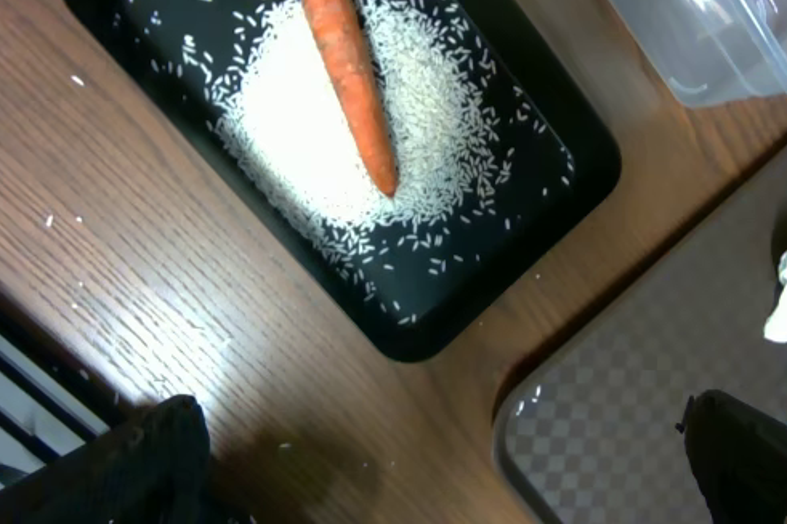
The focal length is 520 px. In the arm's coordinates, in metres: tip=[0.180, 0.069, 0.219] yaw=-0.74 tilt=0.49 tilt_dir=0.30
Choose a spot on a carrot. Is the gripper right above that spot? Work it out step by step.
Carrot: at (330, 12)
Going straight down, the gripper lands at: (344, 279)
Offset right in the picture ≈ -0.009 m
Offset up in the picture ≈ 0.148 m
Picture right, in the arm's axes = (cos(yaw), sin(yaw)) = (cos(-0.74), sin(-0.74)) = (0.738, -0.674)
Picture up, in the arm's axes = (-sin(yaw), cos(yaw)) = (0.674, 0.738)
Move = offset right × picture right + offset up × picture up = -0.009 × (0.738, -0.674) + 0.148 × (0.674, 0.738) = (0.093, 0.115) m
New position = tip + move = (0.180, 0.069) + (0.093, 0.115) = (0.273, 0.184) m
Length of the move = √(0.093² + 0.115²) = 0.148 m
Lined up (within 0.02 m)? 0.148 ≥ 0.02, so no
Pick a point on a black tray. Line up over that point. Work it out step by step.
Black tray: at (565, 148)
Going straight down, the gripper lands at: (344, 279)
Offset right in the picture ≈ 0.142 m
Offset up in the picture ≈ 0.083 m
Picture right, in the arm's axes = (cos(yaw), sin(yaw)) = (cos(-0.74), sin(-0.74)) = (0.738, -0.674)
Picture up, in the arm's axes = (-sin(yaw), cos(yaw)) = (0.674, 0.738)
Move = offset right × picture right + offset up × picture up = 0.142 × (0.738, -0.674) + 0.083 × (0.674, 0.738) = (0.161, -0.034) m
New position = tip + move = (0.180, 0.069) + (0.161, -0.034) = (0.341, 0.035) m
Length of the move = √(0.161² + (-0.034)²) = 0.165 m
Lined up before the move (within 0.02 m)? 0.165 ≥ 0.02, so no
